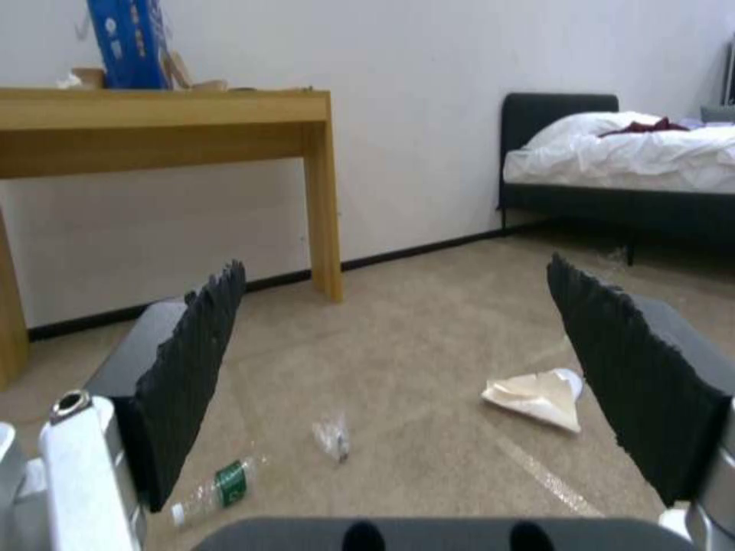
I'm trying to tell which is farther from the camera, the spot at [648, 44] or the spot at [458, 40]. the spot at [648, 44]
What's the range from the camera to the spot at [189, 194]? 1.94 metres
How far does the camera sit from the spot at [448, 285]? 2.04 metres
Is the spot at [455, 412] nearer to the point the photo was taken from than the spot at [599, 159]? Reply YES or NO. YES
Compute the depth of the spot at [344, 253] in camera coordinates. 2.35 metres
